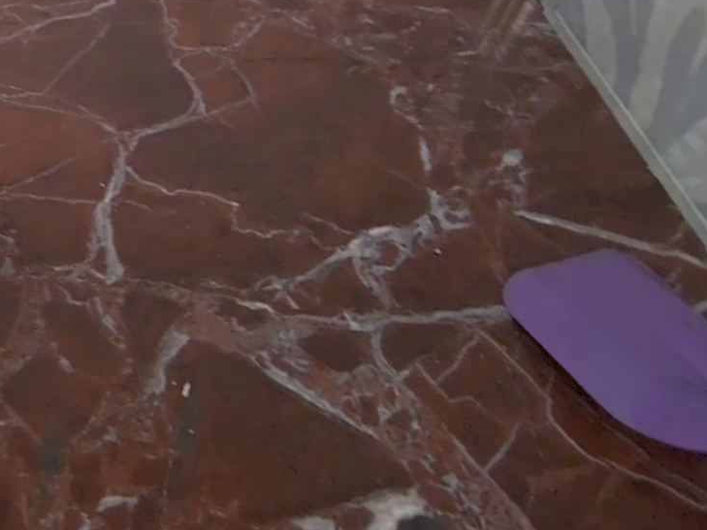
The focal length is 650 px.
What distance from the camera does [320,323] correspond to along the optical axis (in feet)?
0.997

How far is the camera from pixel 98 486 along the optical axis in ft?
0.788

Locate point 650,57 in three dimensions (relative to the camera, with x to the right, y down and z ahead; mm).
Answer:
(167, -122, 481)

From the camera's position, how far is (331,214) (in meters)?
0.336

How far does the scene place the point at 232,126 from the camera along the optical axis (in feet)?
1.137

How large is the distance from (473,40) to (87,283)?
270 mm

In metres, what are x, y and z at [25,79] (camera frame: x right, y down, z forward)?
(-0.177, -0.094, 0.324)

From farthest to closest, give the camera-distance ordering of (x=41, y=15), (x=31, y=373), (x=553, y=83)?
(x=553, y=83) → (x=41, y=15) → (x=31, y=373)

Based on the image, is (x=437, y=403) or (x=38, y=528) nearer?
(x=38, y=528)

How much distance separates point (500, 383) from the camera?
31.5 centimetres

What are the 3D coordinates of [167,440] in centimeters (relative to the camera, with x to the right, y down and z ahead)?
(-7.2, 6.5, 25.8)

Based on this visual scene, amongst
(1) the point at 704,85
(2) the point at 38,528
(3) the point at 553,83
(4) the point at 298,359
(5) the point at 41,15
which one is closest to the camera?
(2) the point at 38,528

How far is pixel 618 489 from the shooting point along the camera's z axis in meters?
0.307

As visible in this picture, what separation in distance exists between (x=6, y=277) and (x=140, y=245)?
64mm

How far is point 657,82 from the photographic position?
48.0cm

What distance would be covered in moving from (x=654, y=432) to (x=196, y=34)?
26.9cm

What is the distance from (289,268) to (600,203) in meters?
0.158

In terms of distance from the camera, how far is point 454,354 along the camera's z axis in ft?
1.036

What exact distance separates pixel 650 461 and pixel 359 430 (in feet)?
0.353

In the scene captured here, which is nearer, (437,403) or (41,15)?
(437,403)

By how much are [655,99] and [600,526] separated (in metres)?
0.274

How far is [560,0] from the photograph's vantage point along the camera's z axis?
20.72 inches

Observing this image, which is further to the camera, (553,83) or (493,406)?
(553,83)
